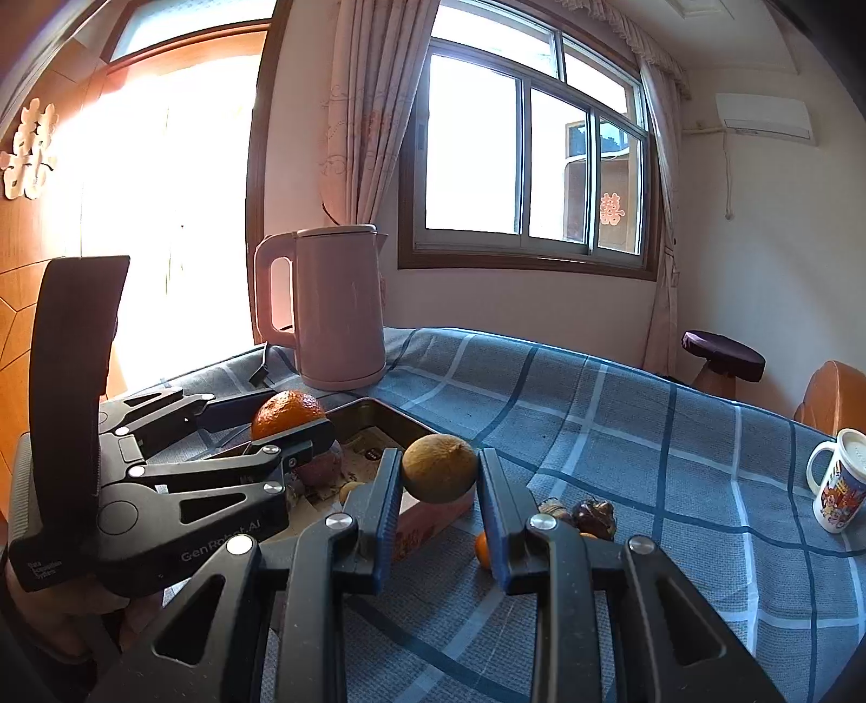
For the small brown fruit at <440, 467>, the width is 2.6 cm.
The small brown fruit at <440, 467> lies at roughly 10.7 cm from the camera.
